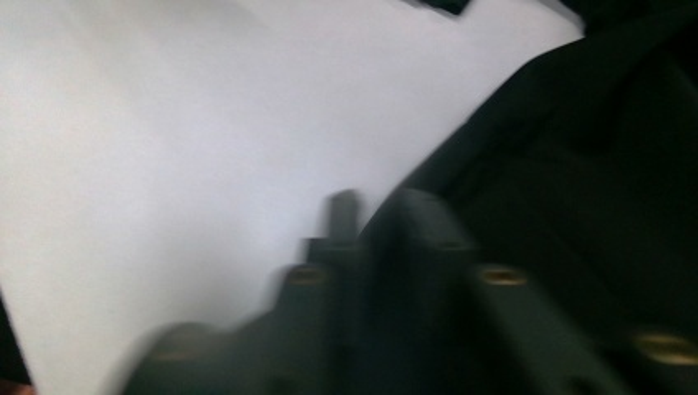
Question: Looking at this photo, what's the depth of pixel <255, 35>?
Answer: 152 mm

Question: Estimate how far from the lens pixel <94, 321> is.
Answer: 108 mm

Question: the depth at pixel <46, 254>?
Answer: 117 mm

Question: In this photo, does pixel <664, 283> lie less than 65 mm from the point the shot was taken from? (Y/N)
Answer: N

